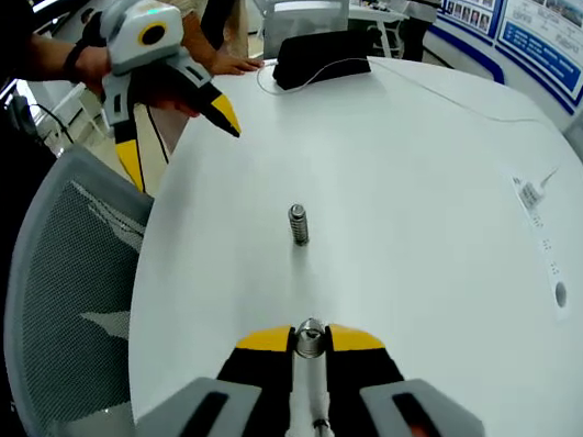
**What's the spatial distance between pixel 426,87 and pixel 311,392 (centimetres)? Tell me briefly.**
Pixel 426,87 and pixel 311,392 sit about 60.6 cm from each other.

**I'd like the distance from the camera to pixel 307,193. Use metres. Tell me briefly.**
Pixel 307,193 appears at a camera distance of 0.277 m.

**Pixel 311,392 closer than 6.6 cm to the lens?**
no

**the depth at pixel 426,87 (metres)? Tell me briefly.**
Pixel 426,87 sits 0.411 m from the camera.

